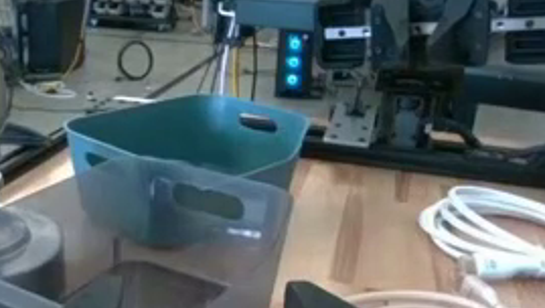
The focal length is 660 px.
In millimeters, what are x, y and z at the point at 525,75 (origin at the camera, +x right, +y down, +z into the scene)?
(252, -78, 734)

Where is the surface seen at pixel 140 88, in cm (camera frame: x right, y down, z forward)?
(-74.6, -37.0, 365.0)

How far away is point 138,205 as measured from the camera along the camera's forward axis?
445 millimetres

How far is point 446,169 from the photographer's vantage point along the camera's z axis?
67.3cm

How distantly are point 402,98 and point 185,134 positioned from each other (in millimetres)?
235

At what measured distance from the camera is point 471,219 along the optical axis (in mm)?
545

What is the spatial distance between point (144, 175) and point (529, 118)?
500 mm

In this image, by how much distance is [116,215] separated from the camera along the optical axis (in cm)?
44.3

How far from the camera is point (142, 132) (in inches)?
22.67

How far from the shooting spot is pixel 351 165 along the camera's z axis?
0.653 meters

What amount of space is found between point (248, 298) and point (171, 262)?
105 mm

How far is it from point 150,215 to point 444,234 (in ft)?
0.728

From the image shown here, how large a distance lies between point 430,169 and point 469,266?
18.5 centimetres

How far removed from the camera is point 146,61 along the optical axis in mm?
4088

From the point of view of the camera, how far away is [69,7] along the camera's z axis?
3677 mm

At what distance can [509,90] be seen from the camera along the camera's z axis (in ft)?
2.417

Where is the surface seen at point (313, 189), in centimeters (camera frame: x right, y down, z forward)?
(3.2, 3.2, 59.2)
